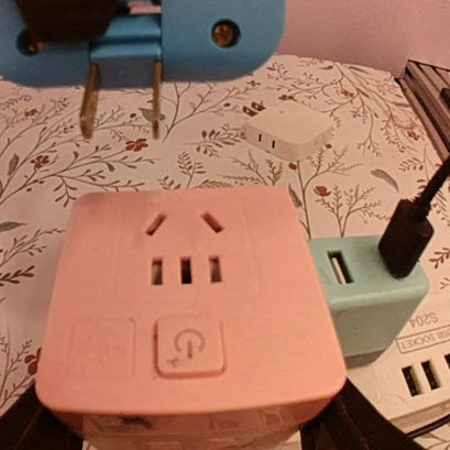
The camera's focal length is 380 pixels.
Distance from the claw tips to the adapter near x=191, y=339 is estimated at 3.5 cm.
